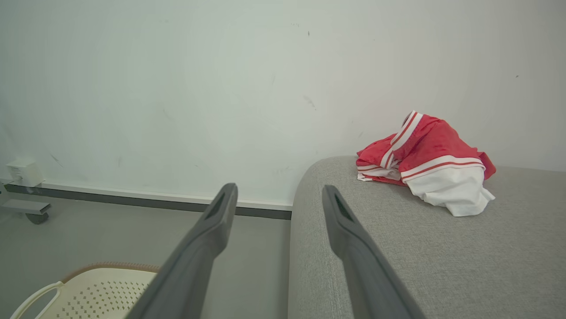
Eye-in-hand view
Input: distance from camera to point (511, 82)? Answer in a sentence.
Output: In camera coordinates, point (511, 82) has a depth of 532 millimetres.
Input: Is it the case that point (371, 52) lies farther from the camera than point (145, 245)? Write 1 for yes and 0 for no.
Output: 0
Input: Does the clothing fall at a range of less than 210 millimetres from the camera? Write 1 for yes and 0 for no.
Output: 0
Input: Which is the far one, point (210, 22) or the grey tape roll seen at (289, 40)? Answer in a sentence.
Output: No grey tape roll in view, so I can't say.
